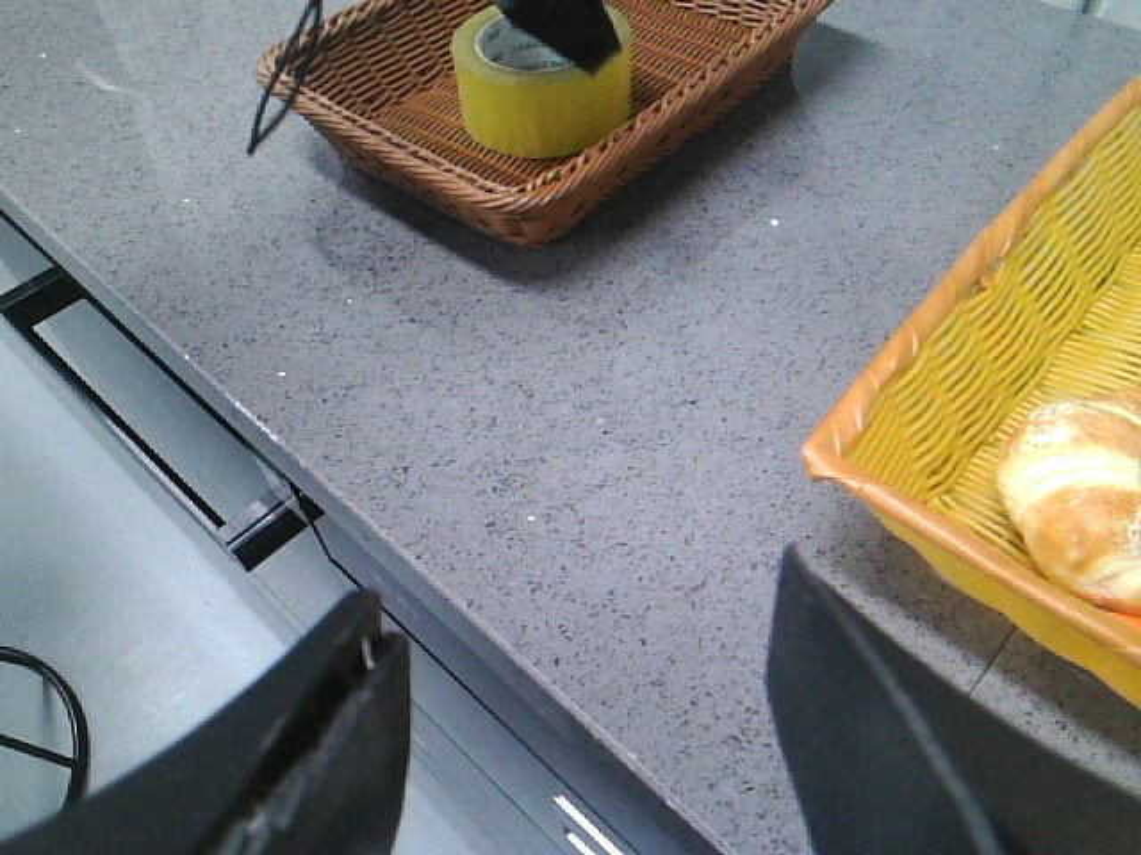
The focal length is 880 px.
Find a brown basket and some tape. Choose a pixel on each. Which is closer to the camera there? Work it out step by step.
Brown basket: at (378, 93), depth ≈ 59.2 cm
Tape: at (532, 105), depth ≈ 51.3 cm
Compare the depths: 51.3 < 59.2
Closer: tape
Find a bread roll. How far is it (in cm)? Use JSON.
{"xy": [1072, 464], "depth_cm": 31.7}
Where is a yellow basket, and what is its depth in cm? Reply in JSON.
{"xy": [1031, 321], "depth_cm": 40.7}
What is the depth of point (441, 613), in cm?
37.7
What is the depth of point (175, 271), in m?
0.516
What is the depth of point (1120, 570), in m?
0.302
